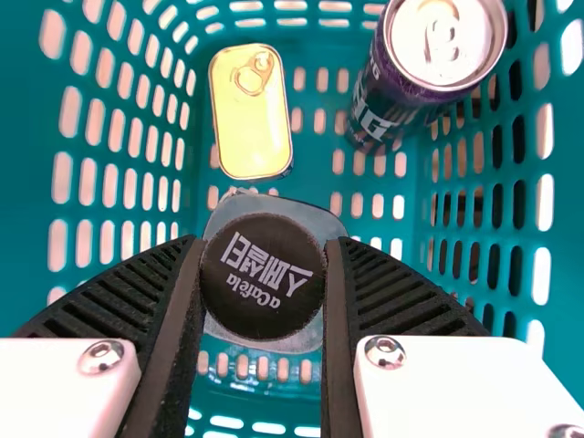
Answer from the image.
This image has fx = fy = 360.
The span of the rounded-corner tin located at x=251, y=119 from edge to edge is 5.6 centimetres.
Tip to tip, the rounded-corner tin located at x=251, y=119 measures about 10.2 centimetres.
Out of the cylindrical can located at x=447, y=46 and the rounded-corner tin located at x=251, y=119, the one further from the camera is the rounded-corner tin.
